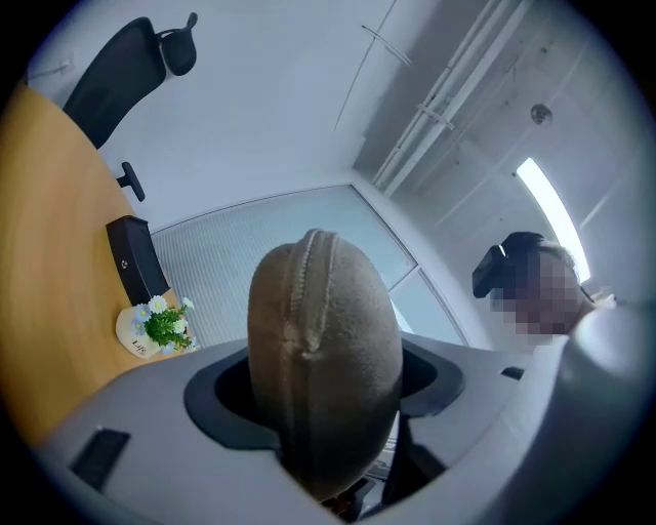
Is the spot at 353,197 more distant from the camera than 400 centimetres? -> No.
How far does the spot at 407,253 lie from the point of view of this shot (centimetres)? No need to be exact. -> 138
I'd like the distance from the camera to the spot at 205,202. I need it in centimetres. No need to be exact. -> 91
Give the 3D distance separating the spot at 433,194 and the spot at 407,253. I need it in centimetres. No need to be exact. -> 146
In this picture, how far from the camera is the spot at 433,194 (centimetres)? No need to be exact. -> 202
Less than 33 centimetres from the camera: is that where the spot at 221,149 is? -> No.
